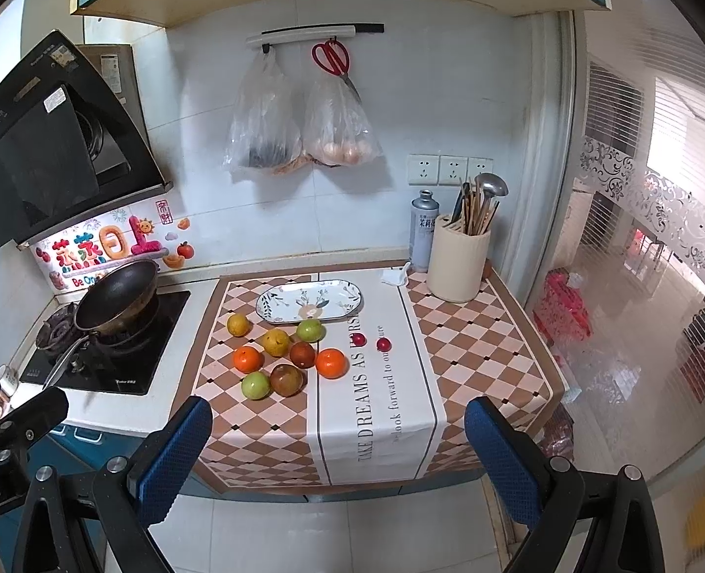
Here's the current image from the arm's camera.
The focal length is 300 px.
Euclidean the surface at (x=554, y=339)–the surface at (x=212, y=545) ... 147 centimetres
farther target (the surface at (x=193, y=274), the surface at (x=529, y=467)) ... the surface at (x=193, y=274)
camera range to the surface at (x=160, y=239) ... 84 centimetres
sensor-to-surface at (x=212, y=545) distance ... 79 centimetres
